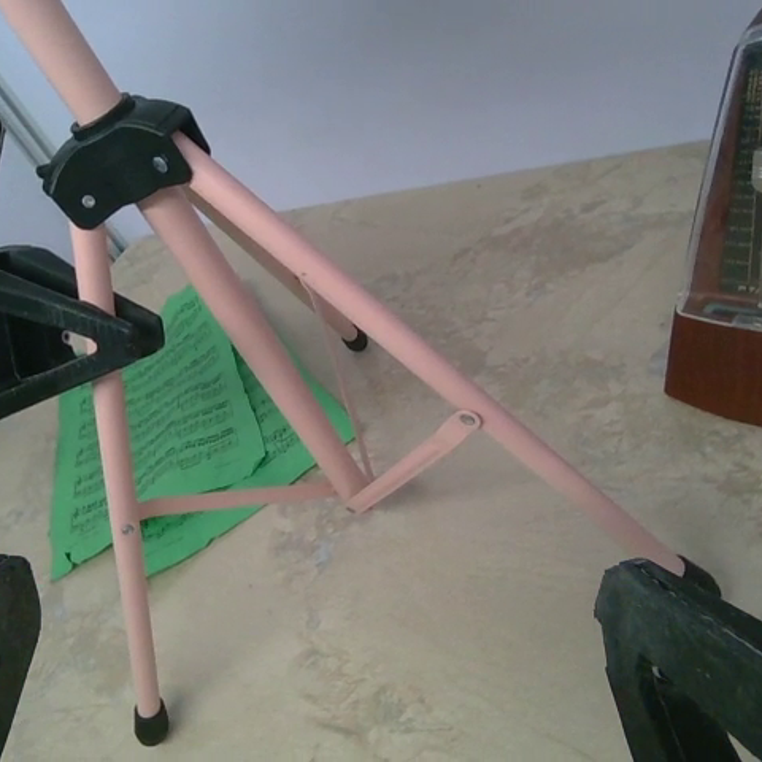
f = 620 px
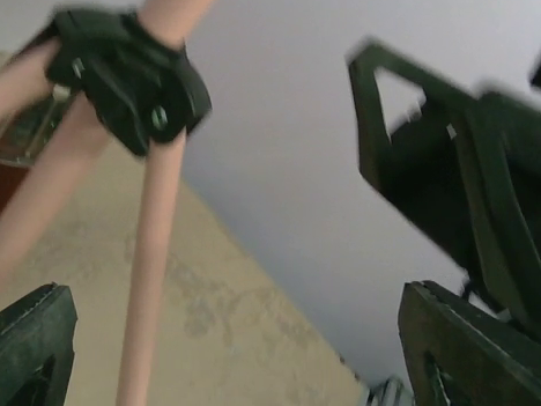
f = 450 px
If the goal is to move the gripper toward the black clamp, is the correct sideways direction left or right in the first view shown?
Left.
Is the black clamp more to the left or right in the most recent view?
Left.
